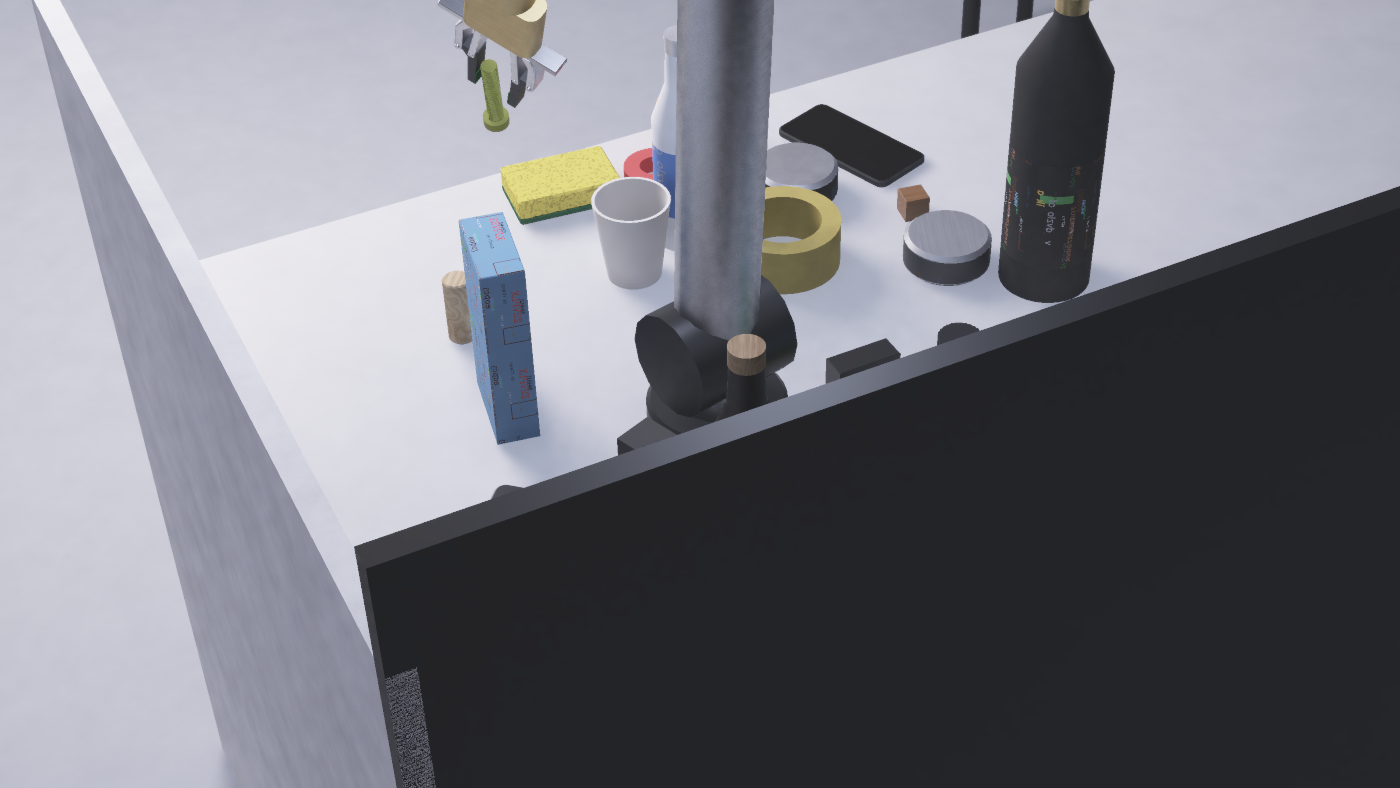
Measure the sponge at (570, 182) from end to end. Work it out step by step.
Real span ~ 11.5 cm
Opposite edges: (507, 197), (616, 172)
Span in pixels = sqrt((616 - 507)**2 + (197 - 172)**2) = 112 px
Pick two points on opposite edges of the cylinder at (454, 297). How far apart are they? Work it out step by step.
Real span ~ 7.1 cm
Opposite edges: (452, 271), (460, 343)
Span in pixels = sqrt((460 - 452)**2 + (343 - 271)**2) = 72 px
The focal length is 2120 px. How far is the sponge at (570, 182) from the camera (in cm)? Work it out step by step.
Distance = focal length * real span / span in pixels = 2120 * 11.5 / 112 = 217.7 cm
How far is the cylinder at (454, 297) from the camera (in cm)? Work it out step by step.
Distance = focal length * real span / span in pixels = 2120 * 7.1 / 72 = 209.1 cm
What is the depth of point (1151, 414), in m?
1.435
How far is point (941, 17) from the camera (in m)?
3.795
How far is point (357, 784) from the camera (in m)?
1.506
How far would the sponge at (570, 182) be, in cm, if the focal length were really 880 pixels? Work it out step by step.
Distance = focal length * real span / span in pixels = 880 * 11.5 / 112 = 90.4 cm
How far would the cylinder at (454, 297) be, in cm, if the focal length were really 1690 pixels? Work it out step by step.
Distance = focal length * real span / span in pixels = 1690 * 7.1 / 72 = 166.7 cm
